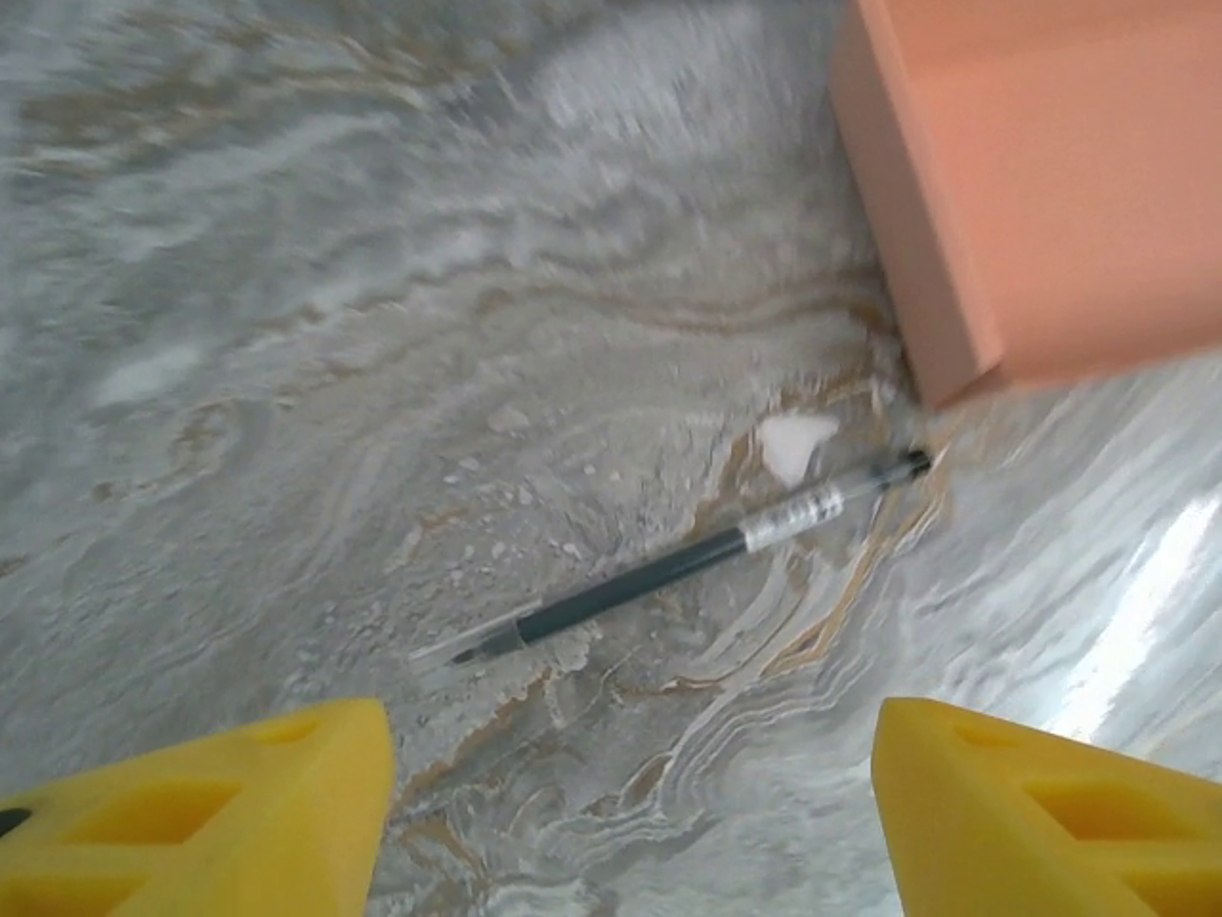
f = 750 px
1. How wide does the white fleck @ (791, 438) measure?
15 mm
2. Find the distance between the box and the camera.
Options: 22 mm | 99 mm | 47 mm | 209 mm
209 mm
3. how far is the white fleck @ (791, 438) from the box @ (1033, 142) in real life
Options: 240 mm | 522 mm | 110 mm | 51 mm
110 mm
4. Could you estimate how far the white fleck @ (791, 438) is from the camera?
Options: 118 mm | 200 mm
200 mm
